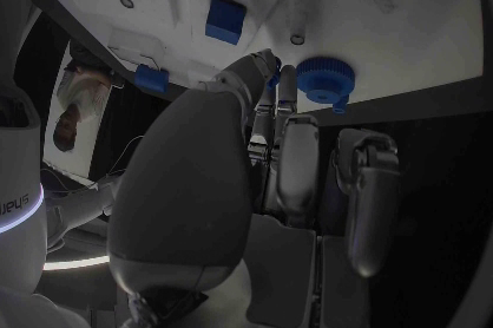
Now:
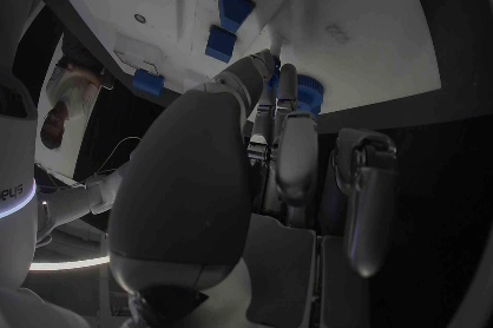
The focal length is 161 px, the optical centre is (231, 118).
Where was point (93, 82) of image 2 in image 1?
[103, 82]
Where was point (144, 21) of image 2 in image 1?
[132, 6]
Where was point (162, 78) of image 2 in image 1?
[165, 72]
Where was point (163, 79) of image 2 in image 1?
[167, 73]
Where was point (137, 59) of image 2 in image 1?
[133, 53]
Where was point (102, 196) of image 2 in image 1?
[113, 197]
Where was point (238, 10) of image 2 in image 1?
out of view
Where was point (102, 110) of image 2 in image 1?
[113, 109]
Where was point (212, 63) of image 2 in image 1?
[219, 47]
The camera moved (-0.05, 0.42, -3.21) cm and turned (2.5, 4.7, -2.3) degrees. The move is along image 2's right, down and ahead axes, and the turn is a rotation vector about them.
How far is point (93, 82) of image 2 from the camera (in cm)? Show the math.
Same point in image 1: (103, 82)
Lens distortion: too large to triangulate
Depth by eye ≈ 102.6 cm
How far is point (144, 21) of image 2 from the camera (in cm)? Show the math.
Same point in image 1: (132, 6)
Lens distortion: too large to triangulate
Depth by eye ≈ 12.8 cm
